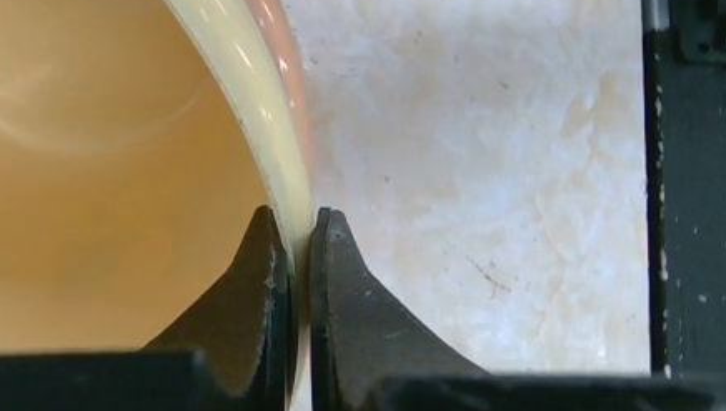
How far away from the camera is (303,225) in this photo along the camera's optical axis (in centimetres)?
12.2

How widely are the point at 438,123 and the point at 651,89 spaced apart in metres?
0.135

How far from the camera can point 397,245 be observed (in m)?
0.423

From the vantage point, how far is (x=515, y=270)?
1.414ft

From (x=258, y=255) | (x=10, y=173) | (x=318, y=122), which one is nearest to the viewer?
(x=258, y=255)

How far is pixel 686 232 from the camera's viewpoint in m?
0.443

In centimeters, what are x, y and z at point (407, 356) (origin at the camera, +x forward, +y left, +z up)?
(7.9, -0.4, -1.6)

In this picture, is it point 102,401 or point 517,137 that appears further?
point 517,137

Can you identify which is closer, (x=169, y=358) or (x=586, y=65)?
(x=169, y=358)

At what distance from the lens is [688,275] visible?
44.2cm

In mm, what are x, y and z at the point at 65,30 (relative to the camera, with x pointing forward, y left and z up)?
(232, 101, 59)

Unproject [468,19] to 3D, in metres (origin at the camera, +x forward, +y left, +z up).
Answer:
(0.439, -0.064, 0.115)

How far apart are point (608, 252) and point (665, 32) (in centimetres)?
14.1

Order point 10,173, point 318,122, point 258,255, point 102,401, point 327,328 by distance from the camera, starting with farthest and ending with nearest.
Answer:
point 318,122
point 10,173
point 258,255
point 327,328
point 102,401

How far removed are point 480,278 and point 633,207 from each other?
10.3 centimetres

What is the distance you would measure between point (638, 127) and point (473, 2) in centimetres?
12.5

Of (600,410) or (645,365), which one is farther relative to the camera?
(645,365)

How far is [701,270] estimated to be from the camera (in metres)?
0.443

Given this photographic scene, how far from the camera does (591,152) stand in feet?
1.451

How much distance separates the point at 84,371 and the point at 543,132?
426 mm

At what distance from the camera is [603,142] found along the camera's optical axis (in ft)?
1.455

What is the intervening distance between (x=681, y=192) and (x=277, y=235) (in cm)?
38.2

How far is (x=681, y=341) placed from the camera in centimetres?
43.8
